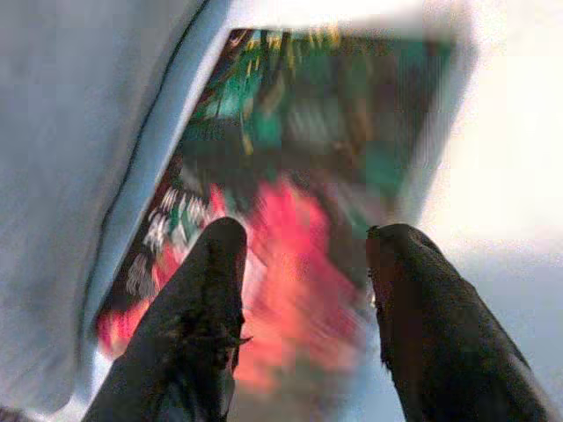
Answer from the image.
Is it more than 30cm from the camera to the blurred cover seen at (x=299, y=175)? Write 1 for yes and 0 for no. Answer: 0
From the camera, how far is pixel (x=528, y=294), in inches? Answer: Estimated at 5.0in.
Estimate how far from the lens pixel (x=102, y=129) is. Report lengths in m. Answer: I'd say 0.207m.
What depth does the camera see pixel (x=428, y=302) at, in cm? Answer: Estimated at 6.7cm.
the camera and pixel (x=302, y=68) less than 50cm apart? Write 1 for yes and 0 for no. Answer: 1
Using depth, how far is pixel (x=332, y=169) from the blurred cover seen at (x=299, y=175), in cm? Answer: It's about 1.7cm.
